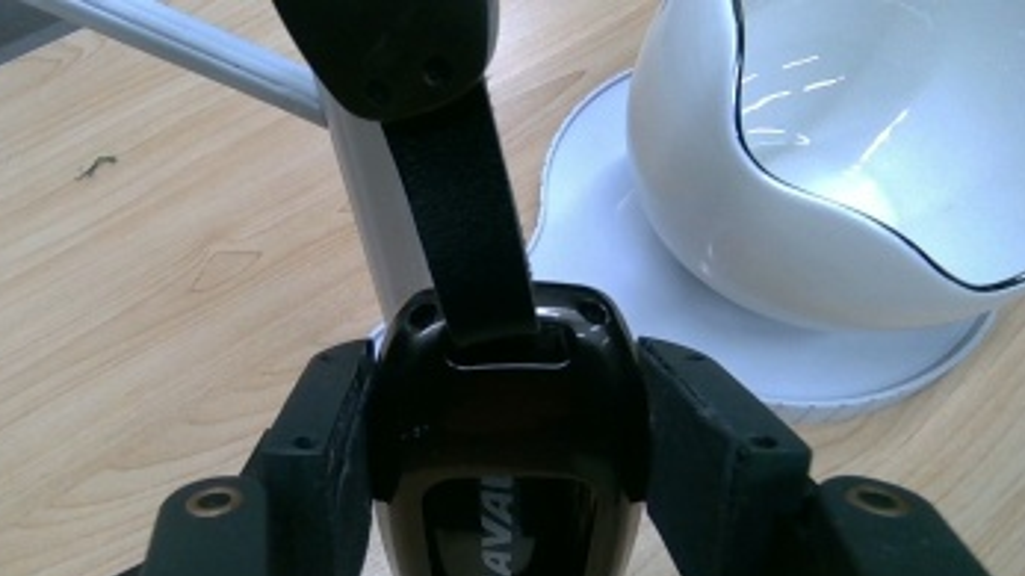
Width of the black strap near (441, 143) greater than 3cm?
No

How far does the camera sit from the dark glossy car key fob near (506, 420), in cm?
In camera coordinates, the dark glossy car key fob near (506, 420) has a depth of 8.7cm.

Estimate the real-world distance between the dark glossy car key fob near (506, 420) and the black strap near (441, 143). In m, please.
Measured in 3D, the distance from the dark glossy car key fob near (506, 420) to the black strap near (441, 143) is 0.037m.

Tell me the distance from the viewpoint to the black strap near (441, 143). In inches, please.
The estimated depth of the black strap near (441, 143) from the camera is 2.8in.

